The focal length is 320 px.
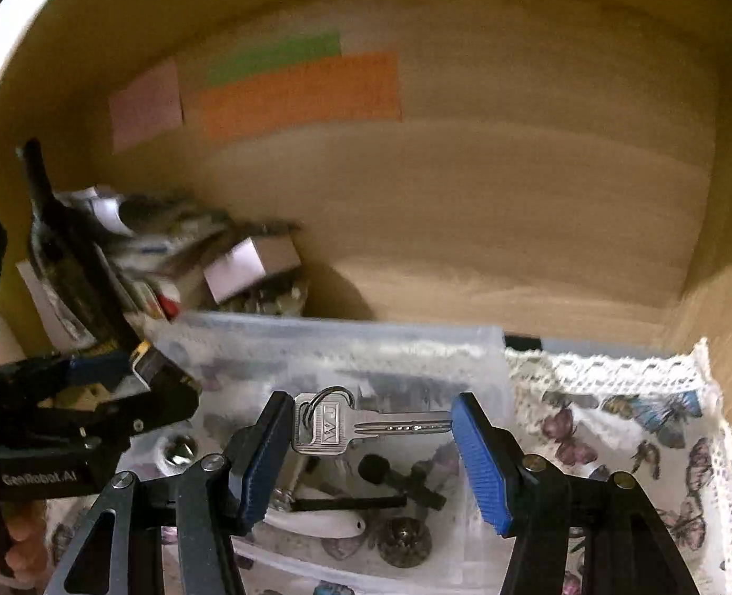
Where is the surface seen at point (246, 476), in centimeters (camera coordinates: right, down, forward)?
(-3.0, 4.4, 6.7)

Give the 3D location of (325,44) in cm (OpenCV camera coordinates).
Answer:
(-3.5, -21.7, 21.5)

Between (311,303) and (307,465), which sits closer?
(307,465)

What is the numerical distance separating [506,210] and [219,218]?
28.9cm

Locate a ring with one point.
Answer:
(328, 388)

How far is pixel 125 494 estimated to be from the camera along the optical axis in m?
0.05

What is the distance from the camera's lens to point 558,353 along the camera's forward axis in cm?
25.3

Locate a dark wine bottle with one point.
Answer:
(70, 266)

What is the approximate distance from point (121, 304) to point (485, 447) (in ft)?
1.14

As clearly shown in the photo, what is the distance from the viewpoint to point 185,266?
0.27 metres

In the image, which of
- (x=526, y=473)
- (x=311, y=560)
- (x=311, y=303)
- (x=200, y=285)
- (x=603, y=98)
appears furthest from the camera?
(x=311, y=303)

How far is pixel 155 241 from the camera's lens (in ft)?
0.85

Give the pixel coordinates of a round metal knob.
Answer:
[406,543]

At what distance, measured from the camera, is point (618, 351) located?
23.7cm

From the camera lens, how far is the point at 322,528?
0.487 feet

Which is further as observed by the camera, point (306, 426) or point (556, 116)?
point (556, 116)

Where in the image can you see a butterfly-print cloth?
(643, 445)

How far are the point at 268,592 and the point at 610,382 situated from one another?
0.30 m

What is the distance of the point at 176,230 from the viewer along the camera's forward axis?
28.8cm

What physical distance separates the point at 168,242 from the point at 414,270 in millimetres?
236

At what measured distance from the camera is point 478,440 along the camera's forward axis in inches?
3.42
